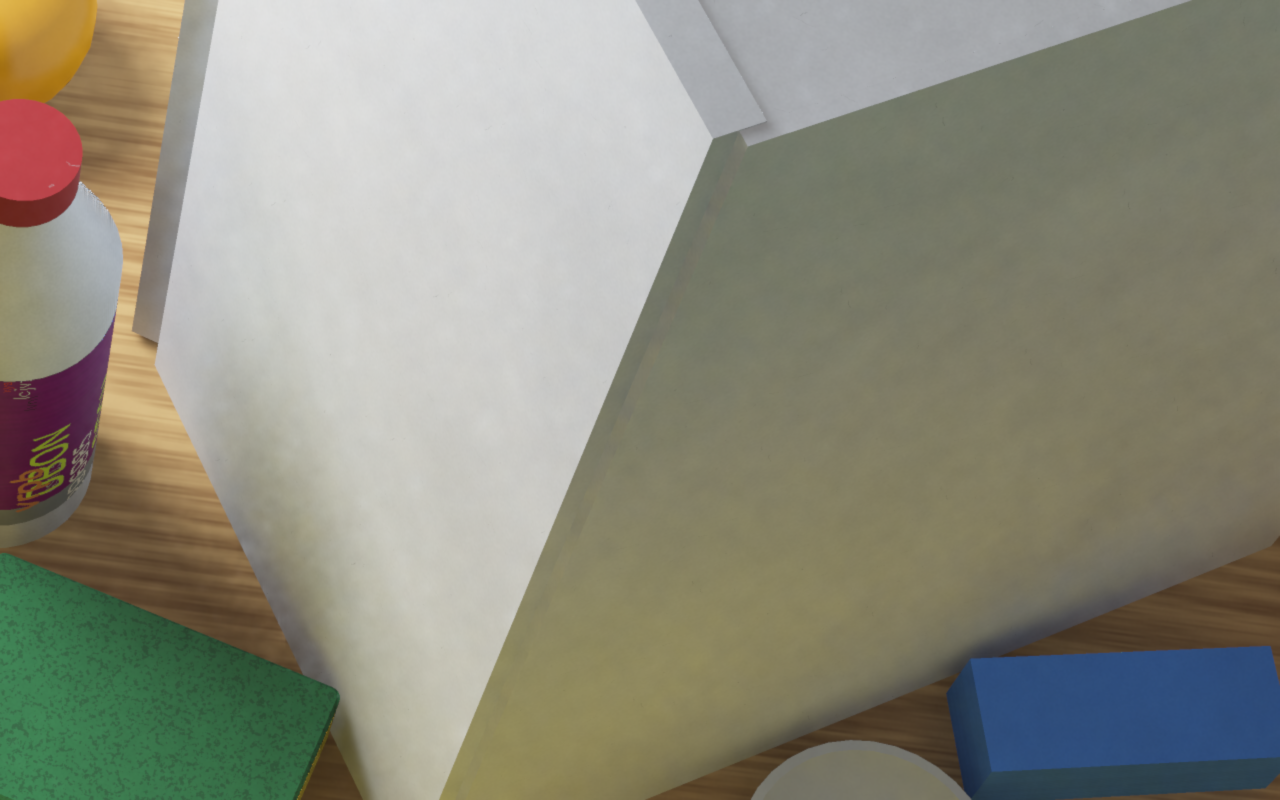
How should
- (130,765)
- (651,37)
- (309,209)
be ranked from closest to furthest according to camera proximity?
1. (651,37)
2. (309,209)
3. (130,765)

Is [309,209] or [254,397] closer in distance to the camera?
[309,209]

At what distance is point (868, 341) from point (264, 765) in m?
0.273

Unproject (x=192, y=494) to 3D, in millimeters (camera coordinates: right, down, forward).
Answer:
(-132, 28, 1035)

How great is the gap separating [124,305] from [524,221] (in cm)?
33.8

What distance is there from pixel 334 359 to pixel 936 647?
223mm

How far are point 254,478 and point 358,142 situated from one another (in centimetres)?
19.3

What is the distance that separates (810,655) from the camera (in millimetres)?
968

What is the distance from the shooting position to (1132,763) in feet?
3.371

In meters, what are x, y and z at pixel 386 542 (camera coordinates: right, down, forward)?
(-0.065, 0.037, 0.905)

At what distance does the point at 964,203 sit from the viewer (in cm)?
72.8

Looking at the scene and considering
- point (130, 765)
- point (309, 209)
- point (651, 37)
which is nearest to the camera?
point (651, 37)

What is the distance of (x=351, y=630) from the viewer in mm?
958

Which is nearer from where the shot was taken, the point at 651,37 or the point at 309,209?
the point at 651,37

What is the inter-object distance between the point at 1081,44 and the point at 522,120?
0.396 feet

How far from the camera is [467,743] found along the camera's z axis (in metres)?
0.904

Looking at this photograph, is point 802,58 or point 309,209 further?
point 309,209

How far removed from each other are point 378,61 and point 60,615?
0.812 ft

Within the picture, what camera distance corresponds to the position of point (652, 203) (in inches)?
26.96

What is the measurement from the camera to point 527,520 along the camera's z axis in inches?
31.71

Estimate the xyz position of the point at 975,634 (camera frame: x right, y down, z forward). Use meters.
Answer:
(0.098, 0.069, 1.030)

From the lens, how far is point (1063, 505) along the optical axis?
95.5cm

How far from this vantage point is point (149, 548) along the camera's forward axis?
1024 mm
